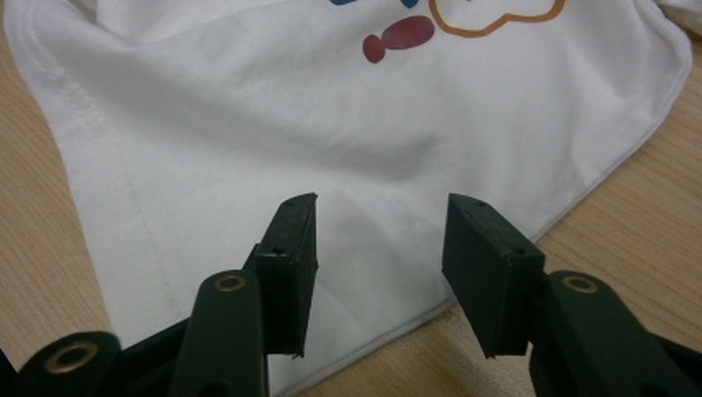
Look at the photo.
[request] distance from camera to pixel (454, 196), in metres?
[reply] about 0.094 m
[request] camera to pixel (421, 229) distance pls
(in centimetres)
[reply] about 10.9 cm
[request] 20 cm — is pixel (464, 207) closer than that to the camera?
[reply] yes
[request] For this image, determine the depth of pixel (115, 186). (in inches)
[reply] about 5.3 in
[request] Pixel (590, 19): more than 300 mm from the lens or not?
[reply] no
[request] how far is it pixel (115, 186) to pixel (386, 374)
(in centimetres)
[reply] about 11.8 cm
